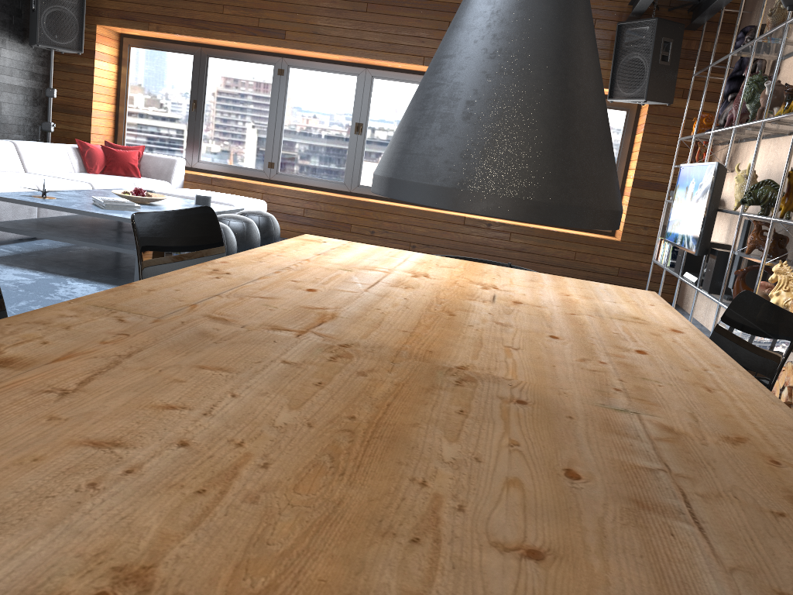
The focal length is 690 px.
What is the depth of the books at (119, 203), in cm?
464.1
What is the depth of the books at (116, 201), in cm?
459.5
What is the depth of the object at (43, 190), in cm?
458.1
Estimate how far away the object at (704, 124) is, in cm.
591.0
